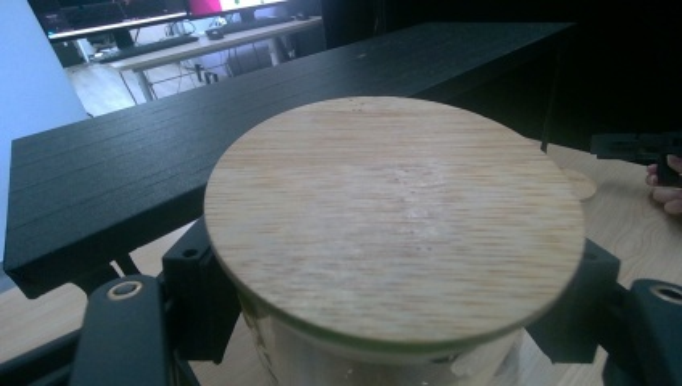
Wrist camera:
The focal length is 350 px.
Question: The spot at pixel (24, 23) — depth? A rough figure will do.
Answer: 127 centimeters

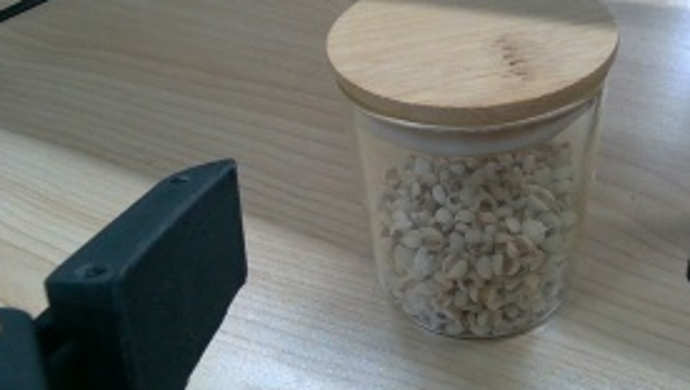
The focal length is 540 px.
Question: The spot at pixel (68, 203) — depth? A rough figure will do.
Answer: 24 centimeters

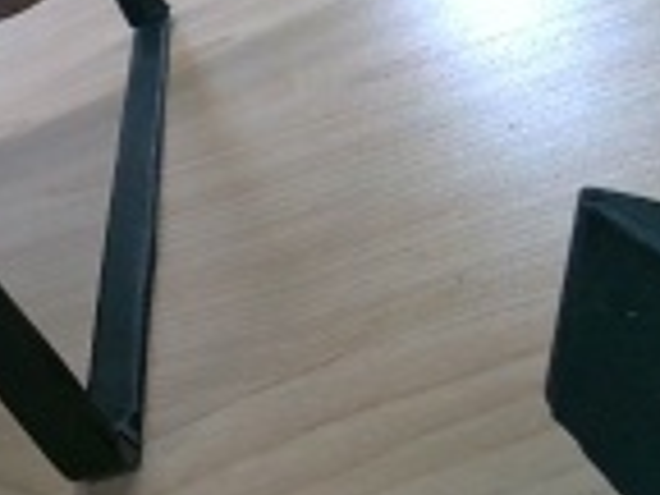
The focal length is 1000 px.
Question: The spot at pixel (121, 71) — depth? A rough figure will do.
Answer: 32 centimeters

